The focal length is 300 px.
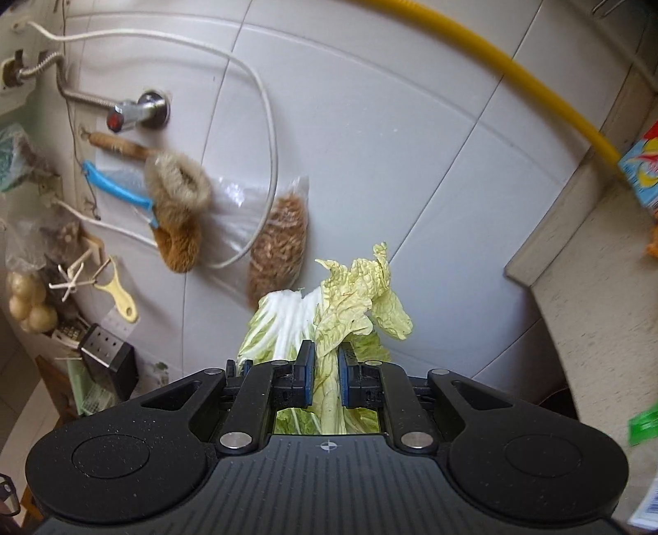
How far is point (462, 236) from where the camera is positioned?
1.053 ft

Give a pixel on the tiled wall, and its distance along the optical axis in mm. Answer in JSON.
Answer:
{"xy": [370, 144], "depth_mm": 279}

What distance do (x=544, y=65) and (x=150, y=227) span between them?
480 mm

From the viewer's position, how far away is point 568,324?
0.784 feet

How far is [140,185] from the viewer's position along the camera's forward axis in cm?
32.5

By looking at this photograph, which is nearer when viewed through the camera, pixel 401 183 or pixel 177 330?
pixel 401 183

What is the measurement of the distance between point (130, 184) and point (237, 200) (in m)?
0.164

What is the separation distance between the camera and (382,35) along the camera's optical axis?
0.211 metres

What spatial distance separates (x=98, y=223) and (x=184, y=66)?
0.933 ft

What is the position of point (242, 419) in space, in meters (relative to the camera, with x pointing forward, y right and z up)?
(0.064, -0.020, -0.033)

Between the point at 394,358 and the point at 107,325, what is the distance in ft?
2.045

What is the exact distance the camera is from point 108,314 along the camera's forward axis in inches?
21.74

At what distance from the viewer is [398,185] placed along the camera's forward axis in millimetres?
301

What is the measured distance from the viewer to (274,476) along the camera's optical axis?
46mm

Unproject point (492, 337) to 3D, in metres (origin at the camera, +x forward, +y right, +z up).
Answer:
(0.404, 0.240, -0.087)

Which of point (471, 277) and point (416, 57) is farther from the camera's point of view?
point (471, 277)

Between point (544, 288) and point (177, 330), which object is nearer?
point (544, 288)

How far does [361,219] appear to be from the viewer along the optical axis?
33.1 cm
